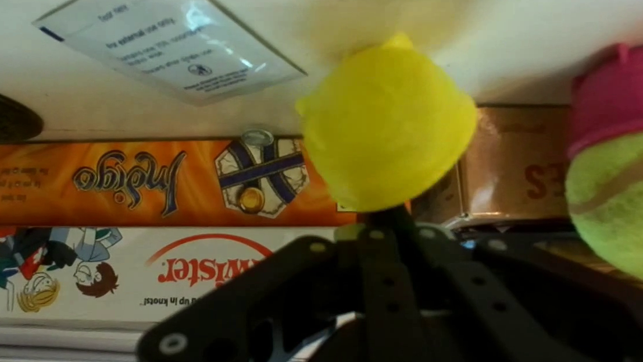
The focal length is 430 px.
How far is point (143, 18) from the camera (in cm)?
13.8
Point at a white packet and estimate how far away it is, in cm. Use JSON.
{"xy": [168, 46], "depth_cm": 15.2}
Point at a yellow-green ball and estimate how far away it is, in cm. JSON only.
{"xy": [626, 219], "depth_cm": 14.1}
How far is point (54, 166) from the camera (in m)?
0.256
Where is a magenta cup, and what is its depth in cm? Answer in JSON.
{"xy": [623, 95], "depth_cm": 15.0}
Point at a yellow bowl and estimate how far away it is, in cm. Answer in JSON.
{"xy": [389, 127], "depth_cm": 14.2}
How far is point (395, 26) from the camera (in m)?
0.144
